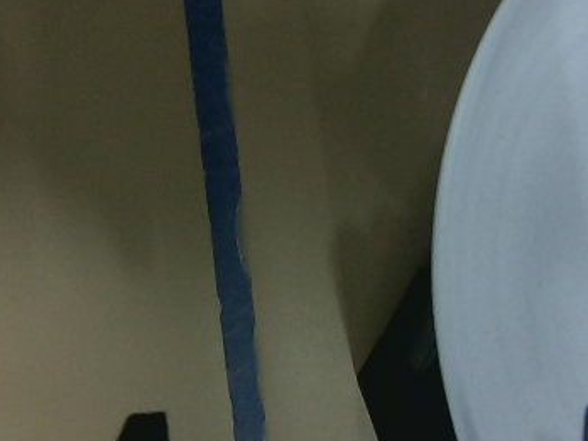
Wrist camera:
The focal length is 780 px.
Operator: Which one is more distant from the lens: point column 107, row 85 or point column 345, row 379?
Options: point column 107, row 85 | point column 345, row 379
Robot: point column 345, row 379
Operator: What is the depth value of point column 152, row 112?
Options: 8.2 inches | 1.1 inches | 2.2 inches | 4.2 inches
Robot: 8.2 inches
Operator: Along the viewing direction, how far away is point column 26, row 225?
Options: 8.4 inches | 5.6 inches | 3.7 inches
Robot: 8.4 inches
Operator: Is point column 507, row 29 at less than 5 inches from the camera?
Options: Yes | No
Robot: No
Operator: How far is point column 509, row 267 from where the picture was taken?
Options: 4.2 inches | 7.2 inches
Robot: 7.2 inches
